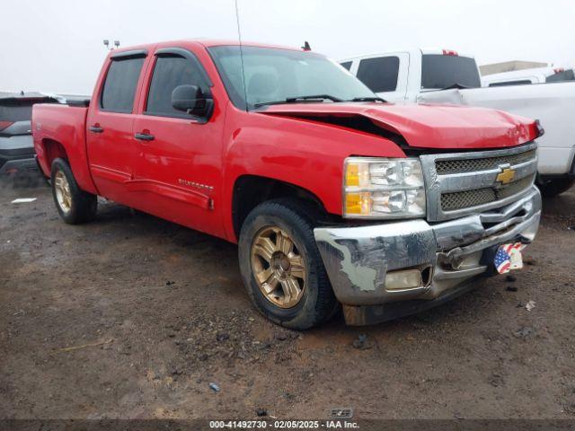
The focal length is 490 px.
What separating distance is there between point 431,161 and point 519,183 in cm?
104

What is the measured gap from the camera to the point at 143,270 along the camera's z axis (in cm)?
429

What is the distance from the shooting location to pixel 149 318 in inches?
132

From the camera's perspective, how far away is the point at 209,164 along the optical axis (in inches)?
135

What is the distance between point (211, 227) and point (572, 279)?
9.17 feet

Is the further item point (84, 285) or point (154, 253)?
point (154, 253)

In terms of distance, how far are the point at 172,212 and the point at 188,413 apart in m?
1.97

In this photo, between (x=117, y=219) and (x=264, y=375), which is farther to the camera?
(x=117, y=219)

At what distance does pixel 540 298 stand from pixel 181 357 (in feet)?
8.17

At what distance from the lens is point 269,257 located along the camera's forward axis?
316 cm

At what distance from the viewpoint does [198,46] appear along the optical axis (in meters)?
3.77

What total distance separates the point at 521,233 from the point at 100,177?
3825 millimetres

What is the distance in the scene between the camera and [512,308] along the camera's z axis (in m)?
3.32

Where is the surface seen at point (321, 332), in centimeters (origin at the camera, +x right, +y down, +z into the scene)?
(21, 74, 308)

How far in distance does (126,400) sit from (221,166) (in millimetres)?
1579

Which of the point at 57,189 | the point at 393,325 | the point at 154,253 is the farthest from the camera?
the point at 57,189

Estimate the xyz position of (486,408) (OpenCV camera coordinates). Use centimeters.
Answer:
(95, 92, 233)

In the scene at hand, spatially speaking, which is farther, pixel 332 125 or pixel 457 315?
pixel 457 315

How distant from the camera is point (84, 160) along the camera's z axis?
508cm

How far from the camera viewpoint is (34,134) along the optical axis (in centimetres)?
609

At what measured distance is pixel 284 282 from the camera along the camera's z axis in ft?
10.2

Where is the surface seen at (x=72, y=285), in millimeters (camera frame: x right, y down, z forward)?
(-1759, 577, 3994)

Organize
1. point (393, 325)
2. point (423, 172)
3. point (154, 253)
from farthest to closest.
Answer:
1. point (154, 253)
2. point (393, 325)
3. point (423, 172)
